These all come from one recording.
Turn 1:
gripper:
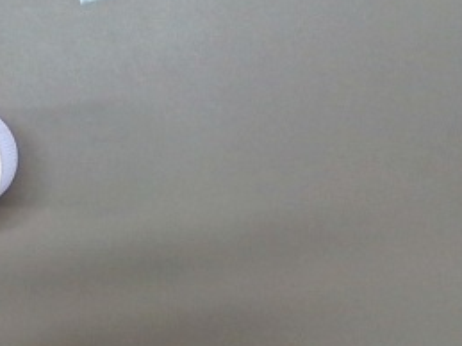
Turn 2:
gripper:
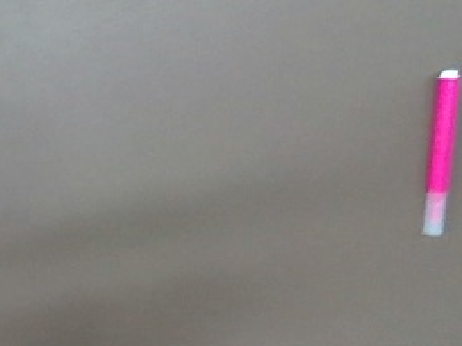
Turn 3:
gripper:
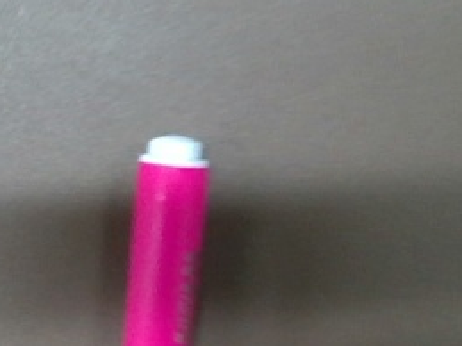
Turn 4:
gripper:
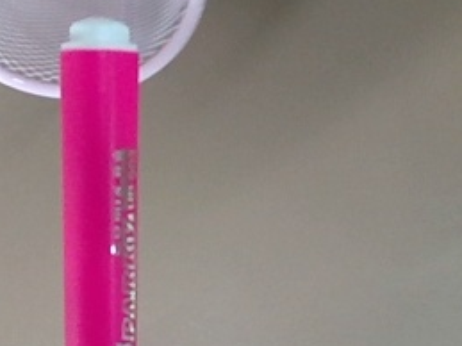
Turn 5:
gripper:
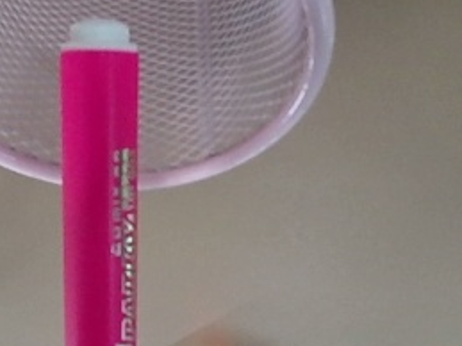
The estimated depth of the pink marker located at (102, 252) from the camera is one hundred twenty-two millimetres.
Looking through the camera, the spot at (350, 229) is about three hundred eighty-nine millimetres away.
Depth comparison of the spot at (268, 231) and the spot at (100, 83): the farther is the spot at (268, 231).
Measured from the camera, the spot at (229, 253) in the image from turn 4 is four hundred fifty-five millimetres away.
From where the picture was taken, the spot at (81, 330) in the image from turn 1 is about five hundred sixty-eight millimetres away.
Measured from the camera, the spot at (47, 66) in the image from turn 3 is one hundred fifty-three millimetres away.
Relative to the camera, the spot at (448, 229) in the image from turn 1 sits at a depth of six hundred five millimetres.
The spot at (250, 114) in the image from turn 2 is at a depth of five hundred forty-four millimetres.
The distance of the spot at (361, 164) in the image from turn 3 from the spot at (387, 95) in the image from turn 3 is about seventeen millimetres.
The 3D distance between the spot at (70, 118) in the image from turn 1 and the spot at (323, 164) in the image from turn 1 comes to two hundred ten millimetres.
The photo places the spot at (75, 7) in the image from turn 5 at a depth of one hundred ninety-five millimetres.
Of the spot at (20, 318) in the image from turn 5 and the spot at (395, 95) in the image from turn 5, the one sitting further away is the spot at (20, 318) in the image from turn 5.
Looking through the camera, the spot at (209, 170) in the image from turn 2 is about five hundred forty-three millimetres away.
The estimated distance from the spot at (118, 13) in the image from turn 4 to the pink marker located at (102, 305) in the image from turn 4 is one hundred sixty-three millimetres.
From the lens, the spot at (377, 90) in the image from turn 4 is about three hundred seventy-two millimetres away.
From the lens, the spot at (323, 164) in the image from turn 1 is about five hundred eighty-two millimetres away.
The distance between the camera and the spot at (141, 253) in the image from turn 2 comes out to five hundred forty-one millimetres.
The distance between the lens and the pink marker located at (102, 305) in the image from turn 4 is one hundred thirty-one millimetres.
